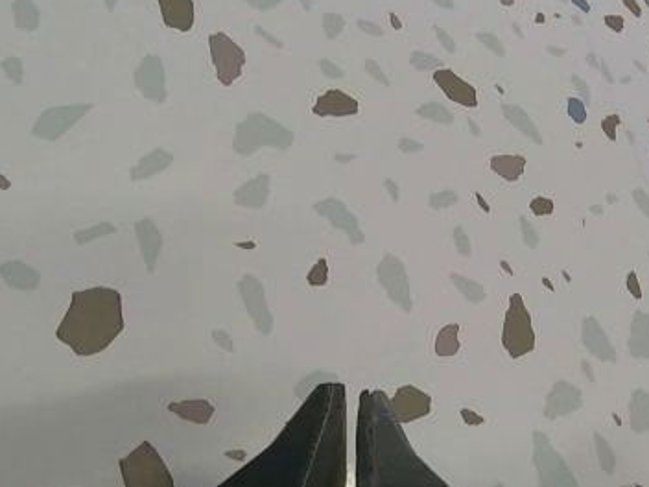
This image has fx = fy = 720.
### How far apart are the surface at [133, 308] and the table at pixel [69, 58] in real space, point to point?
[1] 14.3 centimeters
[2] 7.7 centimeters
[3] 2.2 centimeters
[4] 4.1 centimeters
[2] 7.7 centimeters

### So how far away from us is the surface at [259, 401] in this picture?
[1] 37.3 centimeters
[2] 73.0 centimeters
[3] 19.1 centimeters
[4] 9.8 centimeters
[3] 19.1 centimeters

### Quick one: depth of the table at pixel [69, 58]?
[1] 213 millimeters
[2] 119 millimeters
[1] 213 millimeters

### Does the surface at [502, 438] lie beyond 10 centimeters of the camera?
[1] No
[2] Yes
[2] Yes

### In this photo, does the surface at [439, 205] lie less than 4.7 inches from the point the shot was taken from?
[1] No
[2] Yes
[1] No

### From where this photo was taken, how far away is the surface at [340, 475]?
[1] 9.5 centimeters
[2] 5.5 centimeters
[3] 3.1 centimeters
[1] 9.5 centimeters

